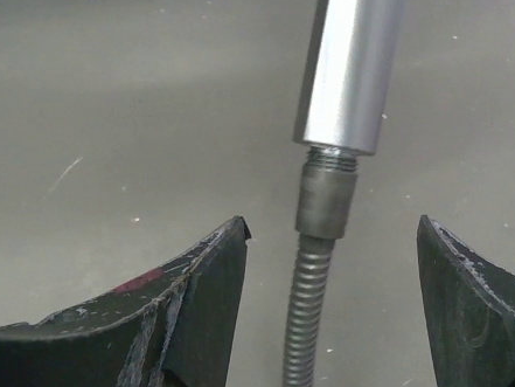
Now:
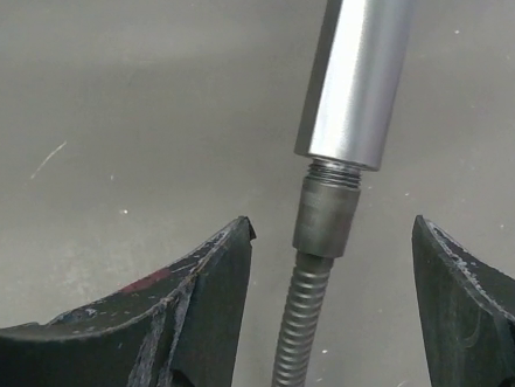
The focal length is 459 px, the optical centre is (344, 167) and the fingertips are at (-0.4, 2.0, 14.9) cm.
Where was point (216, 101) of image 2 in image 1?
[223, 113]
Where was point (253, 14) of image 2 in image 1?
[256, 30]
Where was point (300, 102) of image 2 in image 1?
[296, 94]
